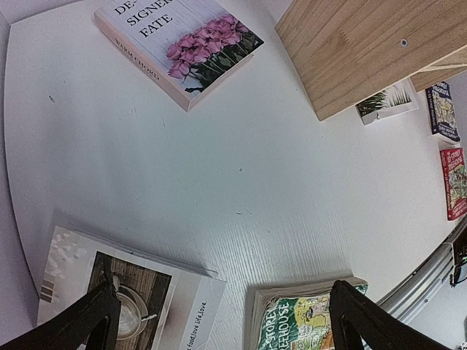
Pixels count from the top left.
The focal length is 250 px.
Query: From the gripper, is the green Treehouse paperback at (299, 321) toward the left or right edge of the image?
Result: right
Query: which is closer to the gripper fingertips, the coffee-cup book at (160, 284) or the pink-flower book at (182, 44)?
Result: coffee-cup book
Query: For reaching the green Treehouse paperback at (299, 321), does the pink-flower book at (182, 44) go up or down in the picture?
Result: down
